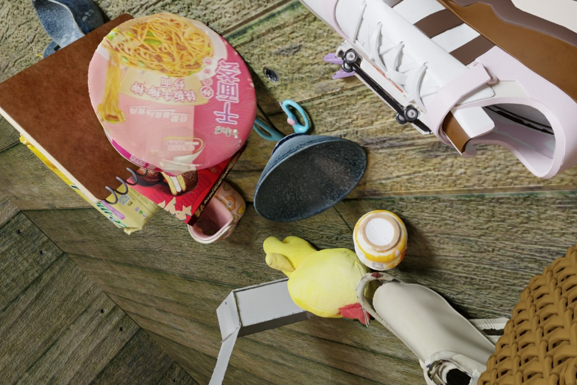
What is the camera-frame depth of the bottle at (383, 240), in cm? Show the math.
Edges: (379, 209), (379, 270)
Real size parallel to the image plane ~ 7.4 cm
Apparent size = 270 - 209 = 61 px
Focal length ~ 570 px
Distance = focal length * real size / apparent size = 570 * 7.4 / 61 = 69.1 cm
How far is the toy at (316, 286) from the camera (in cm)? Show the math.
Edges: (263, 247), (367, 273)
Real size parallel to the image plane ~ 15.4 cm
Apparent size = sqrt((367 - 263)**2 + (273 - 247)**2) = 107 px
Distance = focal length * real size / apparent size = 570 * 15.4 / 107 = 82.0 cm
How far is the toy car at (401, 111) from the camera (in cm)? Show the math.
Edges: (337, 51), (427, 133)
Real size parallel to the image plane ~ 10.8 cm
Apparent size = sqrt((427 - 337)**2 + (133 - 51)**2) = 122 px
Distance = focal length * real size / apparent size = 570 * 10.8 / 122 = 50.5 cm
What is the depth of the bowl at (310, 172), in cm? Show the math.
Edges: (259, 177), (362, 177)
Real size parallel to the image plane ~ 11.6 cm
Apparent size = 362 - 259 = 103 px
Distance = focal length * real size / apparent size = 570 * 11.6 / 103 = 64.2 cm
